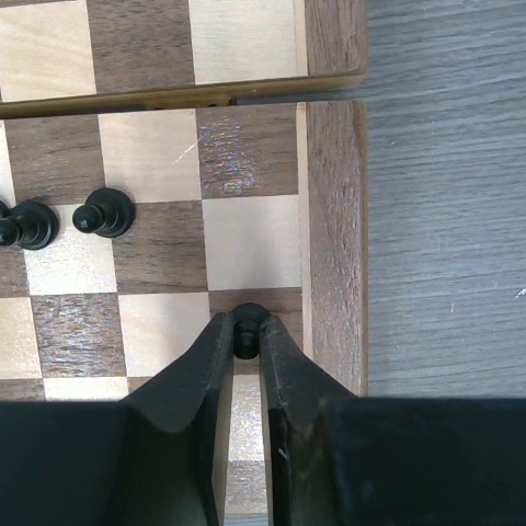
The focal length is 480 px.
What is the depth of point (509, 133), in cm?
16.6
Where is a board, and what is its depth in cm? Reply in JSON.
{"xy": [57, 322], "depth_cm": 16.1}
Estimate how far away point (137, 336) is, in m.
0.16
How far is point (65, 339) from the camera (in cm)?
16.2
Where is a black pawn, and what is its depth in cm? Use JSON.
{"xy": [103, 218], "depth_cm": 14.0}
